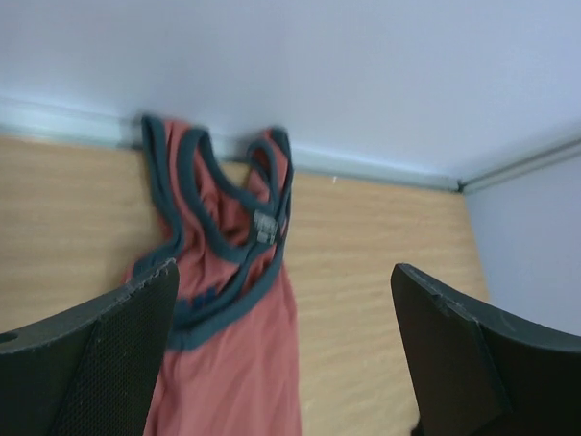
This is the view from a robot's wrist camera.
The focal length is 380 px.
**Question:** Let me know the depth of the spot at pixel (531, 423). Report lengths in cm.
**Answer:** 6.5 cm.

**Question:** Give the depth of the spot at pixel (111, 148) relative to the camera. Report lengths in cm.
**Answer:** 34.3 cm.

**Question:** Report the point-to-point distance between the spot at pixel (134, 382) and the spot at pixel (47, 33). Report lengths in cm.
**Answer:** 25.5 cm.

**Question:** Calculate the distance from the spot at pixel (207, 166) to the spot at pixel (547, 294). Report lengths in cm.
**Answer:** 60.1 cm.

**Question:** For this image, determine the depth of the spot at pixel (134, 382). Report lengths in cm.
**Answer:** 10.5 cm.

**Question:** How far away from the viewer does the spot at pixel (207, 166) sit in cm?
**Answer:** 37.8 cm.

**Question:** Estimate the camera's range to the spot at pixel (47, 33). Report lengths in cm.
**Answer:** 25.4 cm.

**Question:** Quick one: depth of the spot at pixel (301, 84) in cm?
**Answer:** 34.7 cm.

